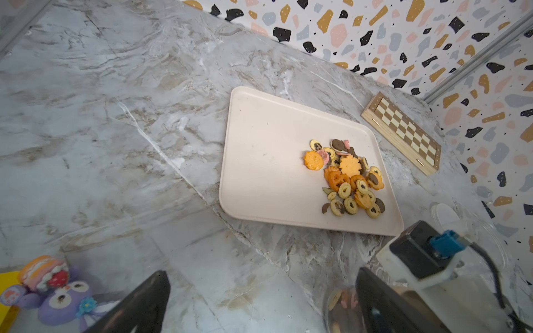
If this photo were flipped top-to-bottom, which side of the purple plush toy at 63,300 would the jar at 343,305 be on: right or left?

right

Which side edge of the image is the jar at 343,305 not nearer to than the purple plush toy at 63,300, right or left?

left

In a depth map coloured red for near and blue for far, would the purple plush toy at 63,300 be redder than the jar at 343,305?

yes

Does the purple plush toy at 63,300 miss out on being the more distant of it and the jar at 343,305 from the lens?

yes

